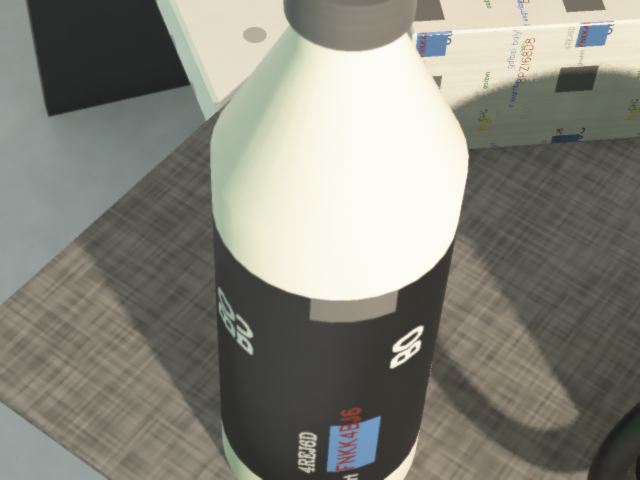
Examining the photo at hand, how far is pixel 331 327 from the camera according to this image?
0.338 meters

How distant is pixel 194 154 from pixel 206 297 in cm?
7.0

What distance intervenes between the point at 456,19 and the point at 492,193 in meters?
0.073

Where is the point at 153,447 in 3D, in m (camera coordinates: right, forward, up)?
(-0.055, 0.437, -0.069)

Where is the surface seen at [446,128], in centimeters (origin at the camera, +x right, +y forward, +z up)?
(3.1, 32.1, 2.7)

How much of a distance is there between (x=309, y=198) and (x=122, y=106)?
1.092 m

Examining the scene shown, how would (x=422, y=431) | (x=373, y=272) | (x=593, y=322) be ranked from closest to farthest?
(x=373, y=272) < (x=422, y=431) < (x=593, y=322)

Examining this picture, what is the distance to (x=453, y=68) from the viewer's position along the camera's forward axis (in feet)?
1.602

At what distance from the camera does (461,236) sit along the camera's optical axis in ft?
1.633

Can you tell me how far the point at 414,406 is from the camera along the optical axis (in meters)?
0.395

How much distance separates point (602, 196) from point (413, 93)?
0.226 meters

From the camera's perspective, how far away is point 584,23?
1.574ft

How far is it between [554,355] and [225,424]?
0.124 meters

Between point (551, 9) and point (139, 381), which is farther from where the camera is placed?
point (551, 9)

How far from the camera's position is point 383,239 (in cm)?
31.4

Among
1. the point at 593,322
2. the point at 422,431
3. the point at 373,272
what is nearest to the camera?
the point at 373,272

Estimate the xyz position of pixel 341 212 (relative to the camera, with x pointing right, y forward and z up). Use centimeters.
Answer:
(0.5, 31.0, 0.6)

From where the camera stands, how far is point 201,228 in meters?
0.496

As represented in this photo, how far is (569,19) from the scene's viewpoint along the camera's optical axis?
48.0cm

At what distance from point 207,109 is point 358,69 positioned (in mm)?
272

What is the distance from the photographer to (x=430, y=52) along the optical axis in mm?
480
